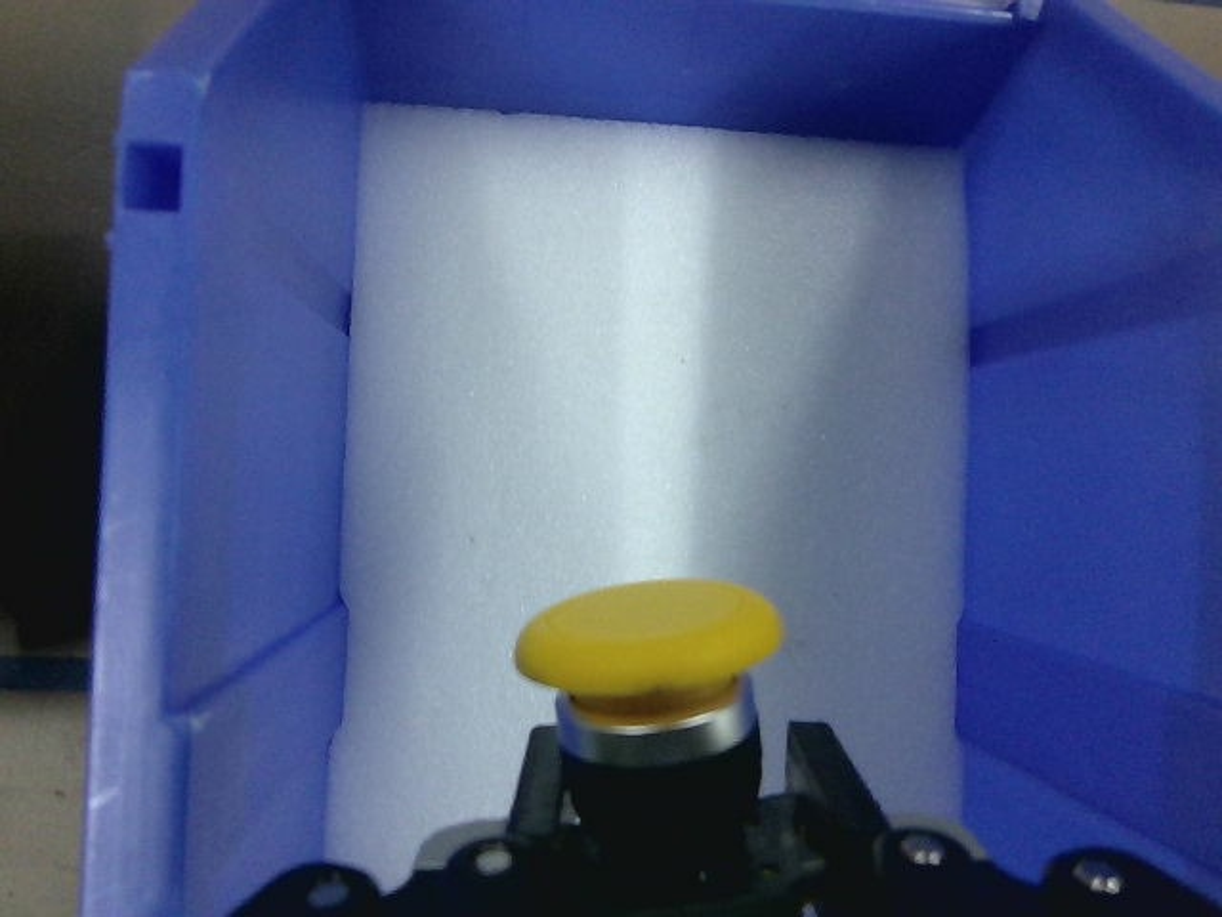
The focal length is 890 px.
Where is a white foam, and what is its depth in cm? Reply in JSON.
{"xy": [655, 352], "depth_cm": 25.1}
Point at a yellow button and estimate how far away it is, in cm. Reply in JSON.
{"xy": [663, 635], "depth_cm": 13.9}
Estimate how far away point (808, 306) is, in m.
0.255
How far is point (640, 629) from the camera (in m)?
0.143
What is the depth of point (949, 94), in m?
0.244
